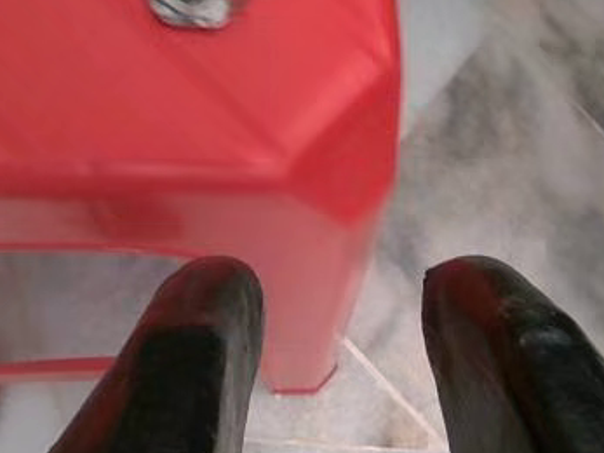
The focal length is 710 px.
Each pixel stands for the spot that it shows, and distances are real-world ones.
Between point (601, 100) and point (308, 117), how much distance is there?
0.64 m

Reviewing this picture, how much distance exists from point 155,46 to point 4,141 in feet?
0.17

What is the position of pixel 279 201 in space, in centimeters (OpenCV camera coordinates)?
(-0.7, -0.8, 21.3)

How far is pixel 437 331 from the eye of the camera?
9.6 centimetres

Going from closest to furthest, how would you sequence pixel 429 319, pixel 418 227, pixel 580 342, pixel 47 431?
1. pixel 580 342
2. pixel 429 319
3. pixel 47 431
4. pixel 418 227

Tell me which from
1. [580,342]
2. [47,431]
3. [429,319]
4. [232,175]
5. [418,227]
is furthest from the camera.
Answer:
[418,227]

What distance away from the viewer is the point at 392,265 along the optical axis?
0.67 metres

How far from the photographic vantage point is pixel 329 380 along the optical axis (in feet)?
2.08

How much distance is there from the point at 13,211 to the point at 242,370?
0.15 metres

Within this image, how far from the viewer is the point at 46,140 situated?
0.20 metres

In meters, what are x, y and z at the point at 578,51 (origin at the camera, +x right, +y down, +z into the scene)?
(0.306, -0.193, 0.769)

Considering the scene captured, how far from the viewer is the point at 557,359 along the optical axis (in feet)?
0.22

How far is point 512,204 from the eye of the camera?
0.70m

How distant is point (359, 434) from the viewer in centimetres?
62.0

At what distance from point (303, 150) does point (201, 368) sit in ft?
0.47

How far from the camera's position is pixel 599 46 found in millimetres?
776

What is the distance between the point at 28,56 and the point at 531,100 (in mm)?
634

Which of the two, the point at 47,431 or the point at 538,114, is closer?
the point at 47,431

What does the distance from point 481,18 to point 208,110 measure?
25.16 inches

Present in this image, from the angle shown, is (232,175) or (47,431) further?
(47,431)

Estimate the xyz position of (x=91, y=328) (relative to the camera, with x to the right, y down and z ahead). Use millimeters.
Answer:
(-186, 90, 621)

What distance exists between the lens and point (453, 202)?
27.29 inches

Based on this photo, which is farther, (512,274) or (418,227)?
(418,227)
